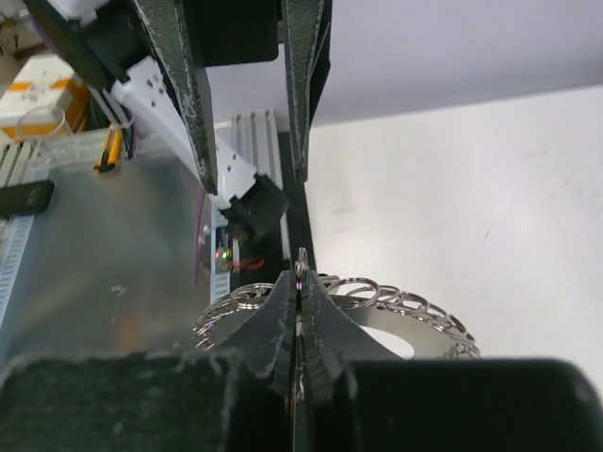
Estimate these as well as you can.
the spot at pixel (274, 137) range from camera	0.797 m.
the spot at pixel (305, 203) camera range	0.697 m.
depth order the spot at pixel (254, 352) vs the spot at pixel (589, 27) - farther	The spot at pixel (589, 27).
